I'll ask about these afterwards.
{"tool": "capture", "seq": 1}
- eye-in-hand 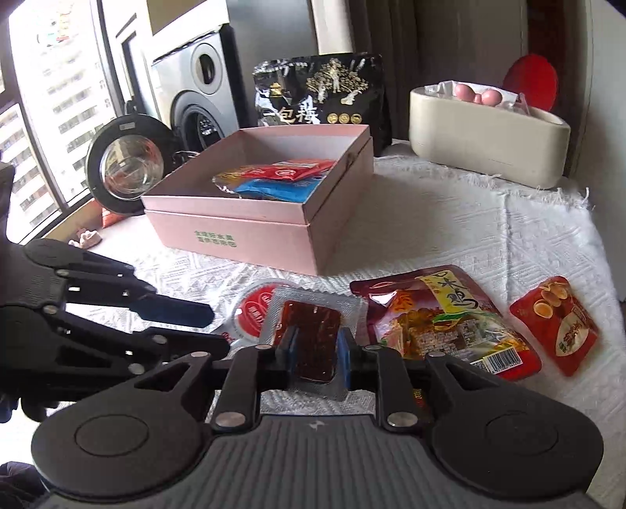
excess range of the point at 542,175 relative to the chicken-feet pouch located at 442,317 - 120 mm
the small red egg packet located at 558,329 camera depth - 148 mm
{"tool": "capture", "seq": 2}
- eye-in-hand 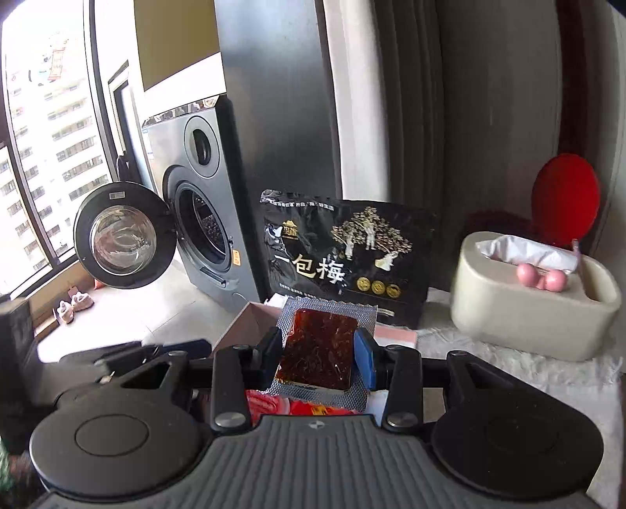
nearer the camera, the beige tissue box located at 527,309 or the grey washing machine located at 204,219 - the beige tissue box
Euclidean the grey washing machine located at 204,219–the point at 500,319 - 1142 mm
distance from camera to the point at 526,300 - 254 mm
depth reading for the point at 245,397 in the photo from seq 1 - 65 mm
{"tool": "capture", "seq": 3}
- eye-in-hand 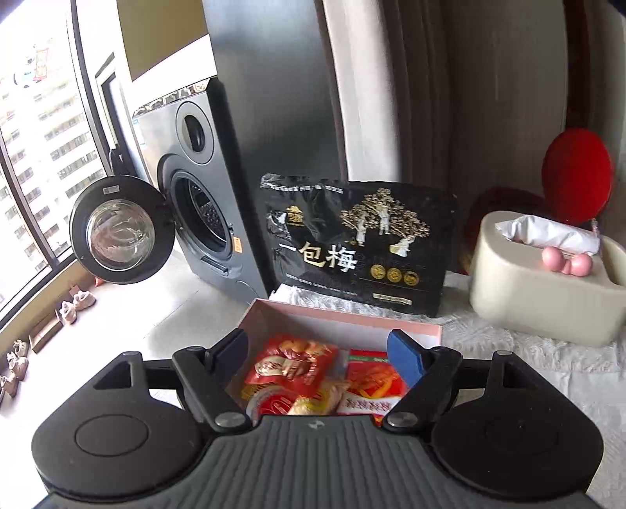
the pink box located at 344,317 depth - 276 mm
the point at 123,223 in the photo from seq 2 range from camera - 1002 mm
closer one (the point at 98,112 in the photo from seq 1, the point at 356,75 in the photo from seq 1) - the point at 356,75 in the photo from seq 1
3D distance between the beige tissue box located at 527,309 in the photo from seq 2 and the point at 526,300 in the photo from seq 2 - 13 mm
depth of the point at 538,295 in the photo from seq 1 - 172 mm
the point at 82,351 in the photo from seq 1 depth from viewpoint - 92 mm
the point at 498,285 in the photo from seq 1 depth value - 204 mm
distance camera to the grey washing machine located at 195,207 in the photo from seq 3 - 1099 mm
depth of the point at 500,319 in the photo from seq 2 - 285 mm
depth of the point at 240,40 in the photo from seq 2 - 472 mm
